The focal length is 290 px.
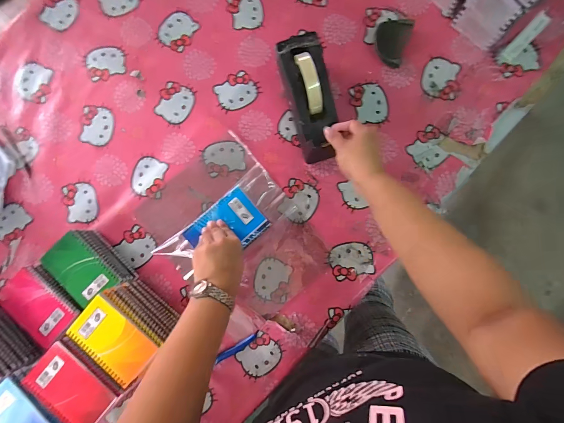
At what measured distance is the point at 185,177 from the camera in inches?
22.80

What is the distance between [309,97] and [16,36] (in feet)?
2.11

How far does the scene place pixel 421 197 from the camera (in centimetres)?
55.4

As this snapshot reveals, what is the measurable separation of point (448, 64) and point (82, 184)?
763mm

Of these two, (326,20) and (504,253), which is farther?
(504,253)

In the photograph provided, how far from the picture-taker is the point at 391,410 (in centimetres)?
20.6

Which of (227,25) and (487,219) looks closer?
(227,25)

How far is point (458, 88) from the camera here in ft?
1.86

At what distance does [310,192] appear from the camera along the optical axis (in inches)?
22.33

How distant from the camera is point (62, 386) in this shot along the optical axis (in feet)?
1.50

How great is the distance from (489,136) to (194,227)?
57.8 cm

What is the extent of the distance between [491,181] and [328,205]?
997mm

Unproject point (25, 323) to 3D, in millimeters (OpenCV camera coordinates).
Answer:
(-465, 202, 526)

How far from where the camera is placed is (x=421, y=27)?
576 mm

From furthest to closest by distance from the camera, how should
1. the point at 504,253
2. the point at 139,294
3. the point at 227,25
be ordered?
the point at 504,253
the point at 227,25
the point at 139,294

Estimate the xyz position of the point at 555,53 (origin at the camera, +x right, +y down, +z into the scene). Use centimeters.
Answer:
(51.9, -30.0, 55.1)

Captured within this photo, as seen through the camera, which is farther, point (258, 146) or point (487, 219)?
point (487, 219)

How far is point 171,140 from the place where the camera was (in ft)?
1.92

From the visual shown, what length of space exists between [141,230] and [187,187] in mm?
125

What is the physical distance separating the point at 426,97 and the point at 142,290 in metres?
0.66

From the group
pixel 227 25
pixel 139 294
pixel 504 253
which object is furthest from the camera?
pixel 504 253

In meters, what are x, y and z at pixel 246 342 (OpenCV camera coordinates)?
(-0.067, 0.247, 0.549)

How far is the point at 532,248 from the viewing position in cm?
120.4
